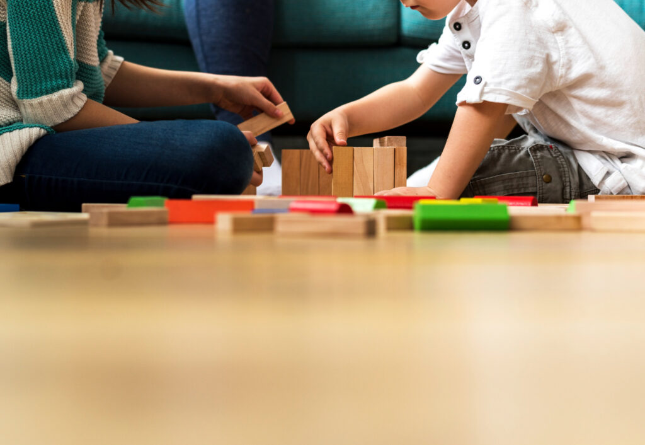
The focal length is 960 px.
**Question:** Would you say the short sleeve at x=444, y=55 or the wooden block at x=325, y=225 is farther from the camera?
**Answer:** Between the short sleeve at x=444, y=55 and the wooden block at x=325, y=225, the greater distance from the camera belongs to the short sleeve.

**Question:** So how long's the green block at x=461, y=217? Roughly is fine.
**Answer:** Measured along its longest side, the green block at x=461, y=217 is about 72 millimeters.

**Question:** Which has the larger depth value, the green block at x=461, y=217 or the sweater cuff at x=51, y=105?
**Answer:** Out of the green block at x=461, y=217 and the sweater cuff at x=51, y=105, the one further from the camera is the sweater cuff.

